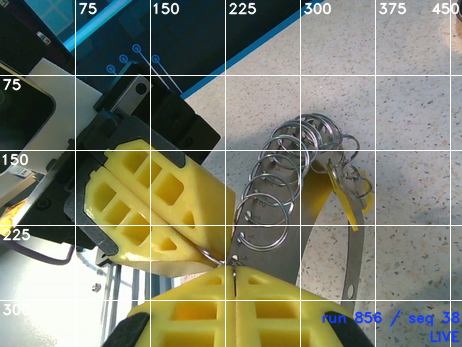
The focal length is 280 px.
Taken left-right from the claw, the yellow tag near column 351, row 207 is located seven centimetres to the right.
